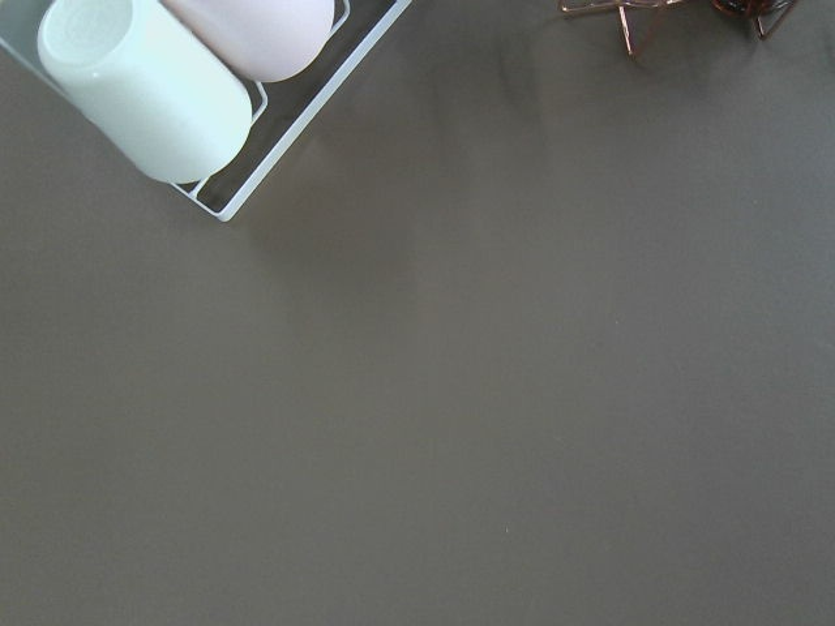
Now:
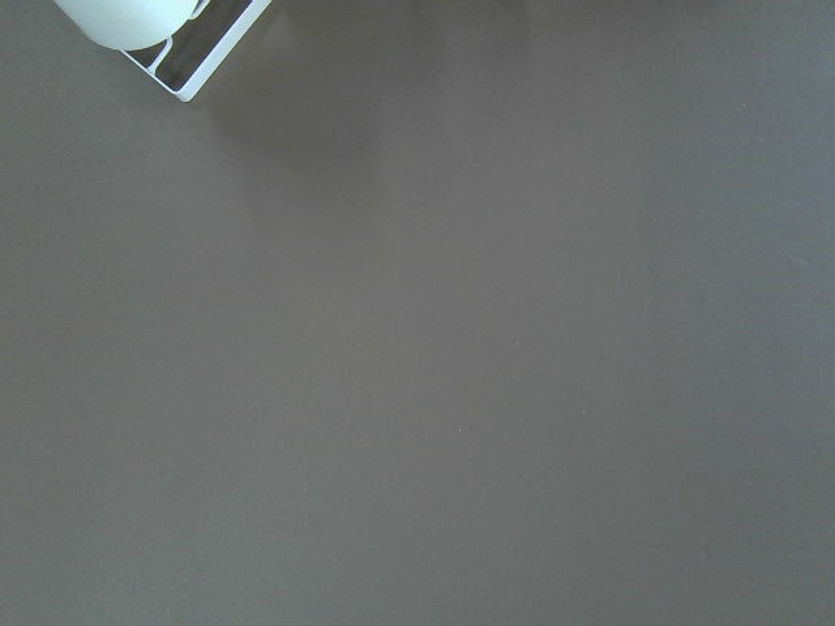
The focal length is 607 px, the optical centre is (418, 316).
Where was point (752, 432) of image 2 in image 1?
[760, 559]
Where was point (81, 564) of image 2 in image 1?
out of view
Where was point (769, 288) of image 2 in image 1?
[756, 408]
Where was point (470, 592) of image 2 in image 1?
out of view
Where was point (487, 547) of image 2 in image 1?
out of view
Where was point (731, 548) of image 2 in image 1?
out of view
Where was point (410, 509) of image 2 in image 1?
out of view
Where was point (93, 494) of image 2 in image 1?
out of view
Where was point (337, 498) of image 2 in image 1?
out of view
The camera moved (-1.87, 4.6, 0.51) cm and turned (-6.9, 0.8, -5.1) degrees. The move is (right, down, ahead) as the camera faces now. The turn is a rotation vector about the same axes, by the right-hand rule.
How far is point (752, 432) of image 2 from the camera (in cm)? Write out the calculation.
Match in image 1: (760, 559)
Lens distortion: small
Corrected for the turn = (760, 559) rotated by (6.9, -0.8, 5.1) degrees = (716, 504)
Disparity in y = 504 - 432 = 72 px
Pixels from centre = 504 - 316 = 188 px
Depth = (focal length · move down - pixels from centre · move ahead) / disparity = (607 · 4.6 - 188 · 0.51) / 72 = (2792.2 - 95.88) / 72 = 2696.32 / 72 = 37.4 cm
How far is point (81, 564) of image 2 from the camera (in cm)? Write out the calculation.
Match in image 1: out of view, so can't triangulate
Depth ≈ 38.9 cm
